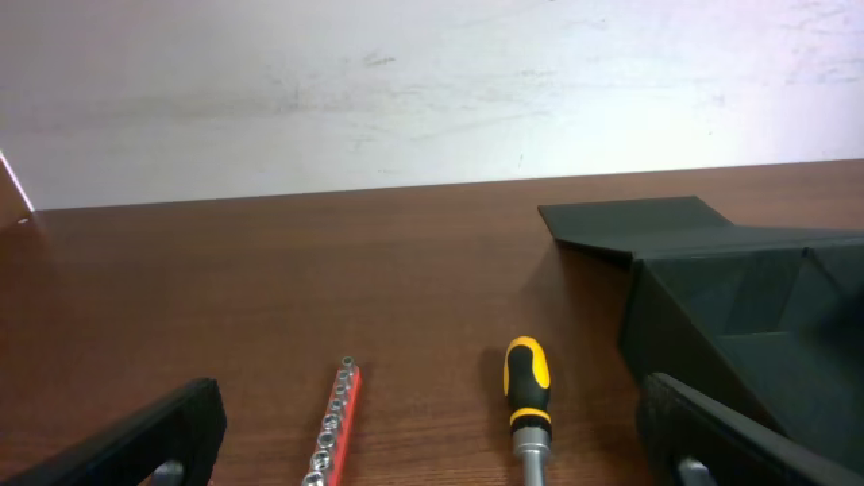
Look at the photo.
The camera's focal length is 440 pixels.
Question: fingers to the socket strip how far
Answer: roughly 18.9 cm

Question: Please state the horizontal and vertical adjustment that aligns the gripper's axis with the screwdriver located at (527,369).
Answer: 6.2 cm right; 12.8 cm down

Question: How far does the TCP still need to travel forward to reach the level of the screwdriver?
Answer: roughly 15.1 cm

